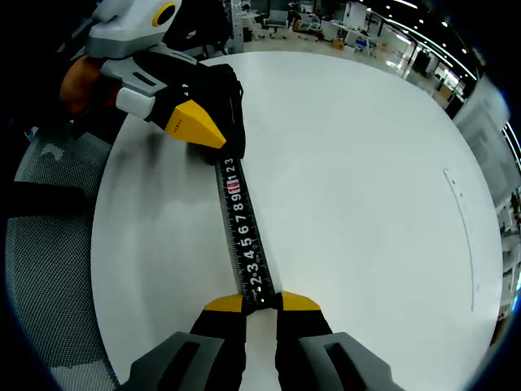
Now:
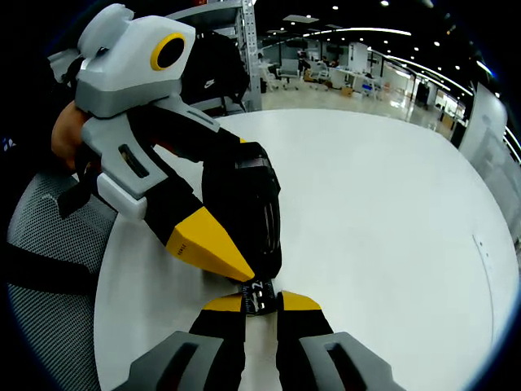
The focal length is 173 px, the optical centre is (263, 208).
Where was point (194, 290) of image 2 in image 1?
[177, 182]
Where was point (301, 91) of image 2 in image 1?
[289, 41]
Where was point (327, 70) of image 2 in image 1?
[319, 22]
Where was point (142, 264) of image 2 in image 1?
[134, 175]
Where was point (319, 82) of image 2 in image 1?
[309, 33]
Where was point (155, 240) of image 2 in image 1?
[145, 155]
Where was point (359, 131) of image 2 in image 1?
[332, 71]
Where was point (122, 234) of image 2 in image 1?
[117, 160]
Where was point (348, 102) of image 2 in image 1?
[339, 54]
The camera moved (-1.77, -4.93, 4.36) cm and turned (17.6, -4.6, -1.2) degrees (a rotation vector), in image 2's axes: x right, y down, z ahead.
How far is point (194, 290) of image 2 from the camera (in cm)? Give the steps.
In image 1: (177, 182)
Lens distortion: too large to triangulate
Depth by eye ≈ 13.3 cm
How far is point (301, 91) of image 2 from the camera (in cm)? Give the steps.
In image 1: (289, 41)
Lens distortion: too large to triangulate
Depth by eye ≈ 304.1 cm
